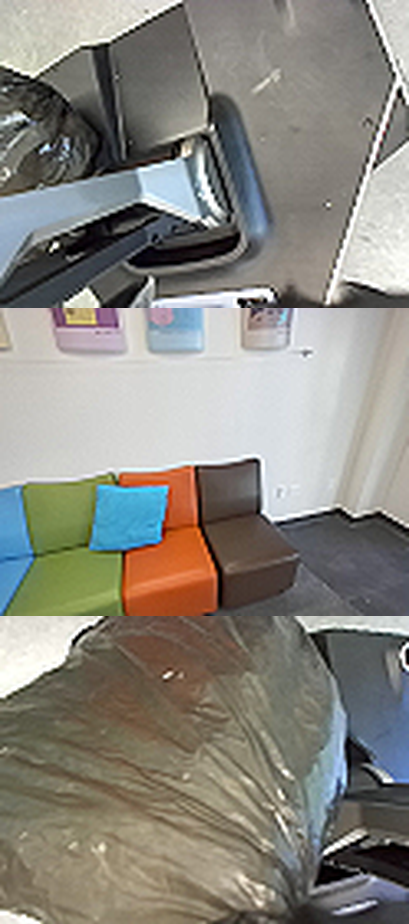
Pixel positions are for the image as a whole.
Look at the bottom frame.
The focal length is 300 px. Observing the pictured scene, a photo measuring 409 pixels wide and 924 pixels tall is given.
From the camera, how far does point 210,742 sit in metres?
0.139

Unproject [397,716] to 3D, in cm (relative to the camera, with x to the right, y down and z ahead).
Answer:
(34.5, -9.7, 52.4)

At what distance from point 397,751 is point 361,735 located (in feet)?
0.286

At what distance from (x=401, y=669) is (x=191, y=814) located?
581 millimetres

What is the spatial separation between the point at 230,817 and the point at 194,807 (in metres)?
0.016

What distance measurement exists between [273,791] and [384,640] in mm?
549

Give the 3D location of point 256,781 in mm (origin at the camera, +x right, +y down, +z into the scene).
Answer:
(24, 5, 133)

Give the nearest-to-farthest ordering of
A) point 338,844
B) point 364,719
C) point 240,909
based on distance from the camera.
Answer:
point 240,909 → point 338,844 → point 364,719

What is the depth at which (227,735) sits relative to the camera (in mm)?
141

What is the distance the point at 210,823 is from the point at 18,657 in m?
0.742

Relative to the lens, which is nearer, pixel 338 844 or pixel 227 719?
pixel 227 719

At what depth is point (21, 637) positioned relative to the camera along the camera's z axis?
2.207 feet

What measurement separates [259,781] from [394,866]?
18.1cm

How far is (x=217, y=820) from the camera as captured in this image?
0.408ft

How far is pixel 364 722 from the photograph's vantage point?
49.9cm

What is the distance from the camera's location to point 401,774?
1.747 feet

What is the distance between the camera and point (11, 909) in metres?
0.129

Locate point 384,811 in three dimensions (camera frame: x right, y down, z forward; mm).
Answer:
(161, 37, 263)

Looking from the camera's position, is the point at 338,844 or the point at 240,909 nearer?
the point at 240,909

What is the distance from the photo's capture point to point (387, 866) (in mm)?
241

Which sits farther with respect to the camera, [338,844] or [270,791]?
[338,844]

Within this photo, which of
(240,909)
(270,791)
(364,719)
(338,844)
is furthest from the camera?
(364,719)

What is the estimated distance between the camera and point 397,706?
52.6 cm
